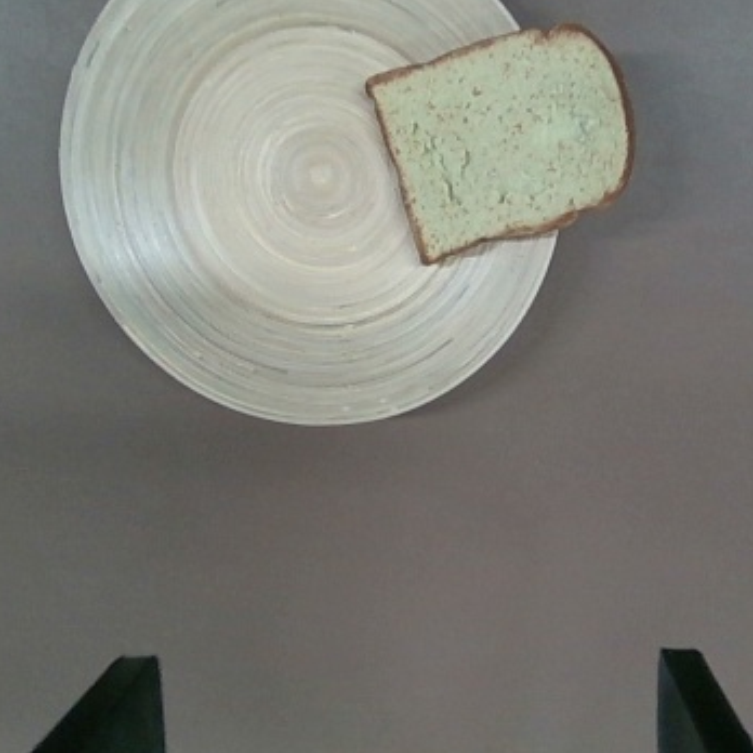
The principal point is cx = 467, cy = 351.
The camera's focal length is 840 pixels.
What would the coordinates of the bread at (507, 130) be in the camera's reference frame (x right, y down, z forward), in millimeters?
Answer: (23, -125, 475)
